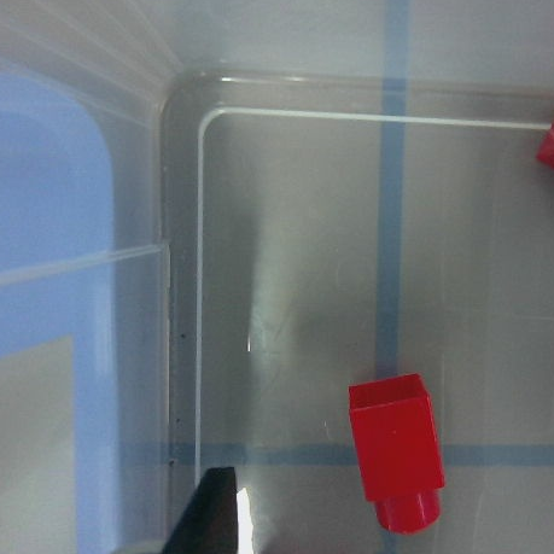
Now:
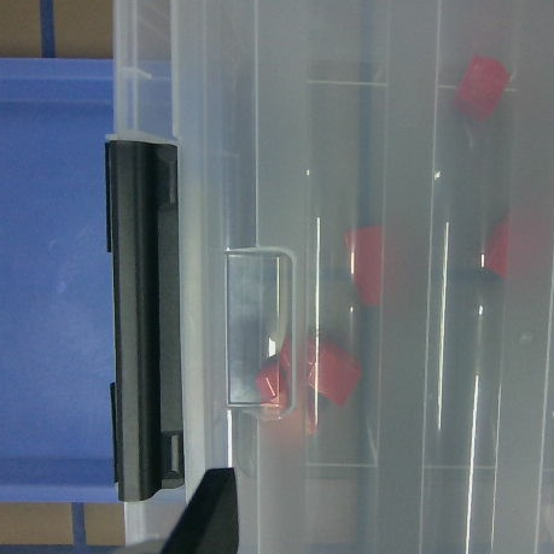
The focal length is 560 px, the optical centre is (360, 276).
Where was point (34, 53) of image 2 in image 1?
out of view
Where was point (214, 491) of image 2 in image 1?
on the gripper
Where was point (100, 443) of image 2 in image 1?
out of view
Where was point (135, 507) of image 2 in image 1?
out of view
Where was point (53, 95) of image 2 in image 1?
out of view
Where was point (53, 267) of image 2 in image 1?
out of view
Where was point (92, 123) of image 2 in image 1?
out of view
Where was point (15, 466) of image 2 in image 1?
out of view
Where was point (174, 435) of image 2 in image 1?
out of view
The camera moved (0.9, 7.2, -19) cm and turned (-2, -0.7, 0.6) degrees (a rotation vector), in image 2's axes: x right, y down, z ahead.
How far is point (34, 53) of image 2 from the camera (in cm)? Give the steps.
In image 1: out of view, so can't triangulate
Estimated depth ≈ 41.5 cm
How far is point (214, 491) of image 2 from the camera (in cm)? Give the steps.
In image 1: it moves with the camera, so can't triangulate
Estimated depth ≈ 13.0 cm
